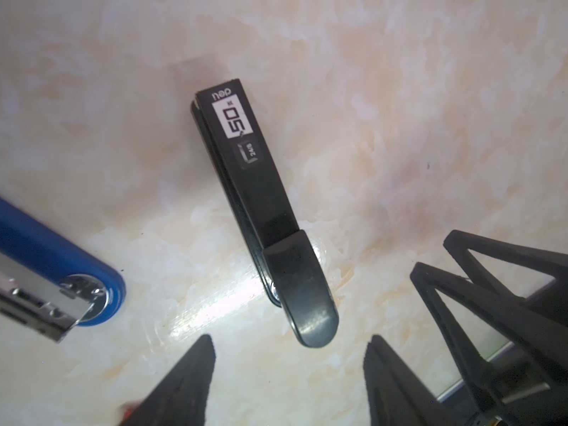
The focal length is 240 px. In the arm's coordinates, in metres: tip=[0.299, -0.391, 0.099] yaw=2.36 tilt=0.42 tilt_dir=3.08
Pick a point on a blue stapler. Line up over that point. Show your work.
Blue stapler: at (41, 281)
Going straight down, the gripper lands at: (248, 262)
Error right in the image: about -0.112 m
Error up in the image: about 0.012 m (measured parallel to the ground, though from here the point appears below the landing spot)
Image right, in the arm's axes = (cos(yaw), sin(yaw)) = (cos(2.36), sin(2.36)) = (-0.710, 0.704)
Image up, in the arm's axes = (-sin(yaw), cos(yaw)) = (-0.704, -0.710)
Move = error right * image right + error up * image up = -0.112 * (-0.710, 0.704) + 0.012 * (-0.704, -0.710) = (0.071, -0.087) m
New position = tip + move = (0.299, -0.391) + (0.071, -0.087) = (0.370, -0.478) m
Length of the move = sqrt(0.071^2 + (-0.087)^2) = 0.112 m
Lined up before moving (within 0.02 m)? 0.112 >= 0.02, so no
